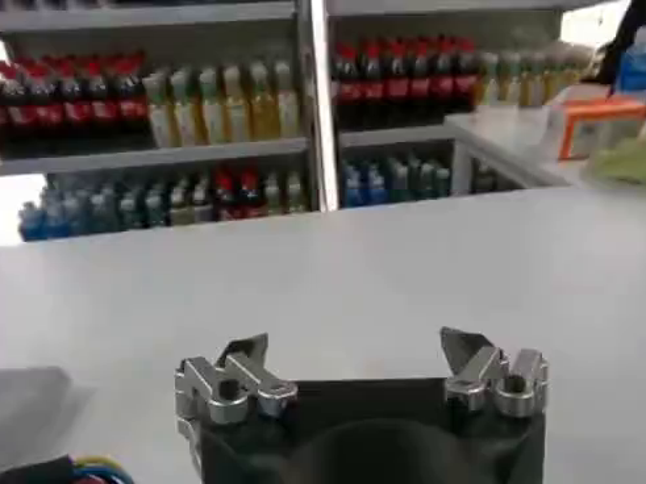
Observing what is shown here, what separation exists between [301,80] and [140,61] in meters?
0.477

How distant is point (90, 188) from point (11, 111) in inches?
11.72

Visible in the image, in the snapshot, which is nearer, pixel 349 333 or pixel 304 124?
pixel 349 333

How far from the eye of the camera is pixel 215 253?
50.8 centimetres

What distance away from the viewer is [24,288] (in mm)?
466

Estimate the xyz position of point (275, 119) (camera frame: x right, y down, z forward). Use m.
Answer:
(-0.135, -0.356, 1.277)

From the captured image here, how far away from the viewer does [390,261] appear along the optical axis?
1.524ft

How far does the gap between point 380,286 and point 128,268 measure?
27.9 centimetres

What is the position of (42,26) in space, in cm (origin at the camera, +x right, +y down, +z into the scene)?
(-70.3, -54.0, 113.5)

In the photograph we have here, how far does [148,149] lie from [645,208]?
1179 millimetres

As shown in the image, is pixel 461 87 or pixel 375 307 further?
pixel 461 87

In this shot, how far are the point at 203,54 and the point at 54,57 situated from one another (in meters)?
0.463

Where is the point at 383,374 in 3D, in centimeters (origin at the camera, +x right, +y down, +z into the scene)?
(4.5, 9.7, 31.6)

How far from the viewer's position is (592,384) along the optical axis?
29.0 cm

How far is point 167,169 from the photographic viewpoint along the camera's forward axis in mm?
1490

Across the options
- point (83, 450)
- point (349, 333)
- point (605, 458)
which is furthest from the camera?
point (349, 333)

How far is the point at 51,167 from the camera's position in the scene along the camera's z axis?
1.246 m

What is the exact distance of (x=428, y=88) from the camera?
127.8cm

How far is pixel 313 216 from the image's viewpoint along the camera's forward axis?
0.585 metres

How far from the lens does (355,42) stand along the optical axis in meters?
1.482

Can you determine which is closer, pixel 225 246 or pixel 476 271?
pixel 476 271

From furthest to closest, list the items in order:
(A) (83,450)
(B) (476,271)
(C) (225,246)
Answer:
(C) (225,246)
(B) (476,271)
(A) (83,450)

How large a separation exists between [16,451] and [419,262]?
0.361m
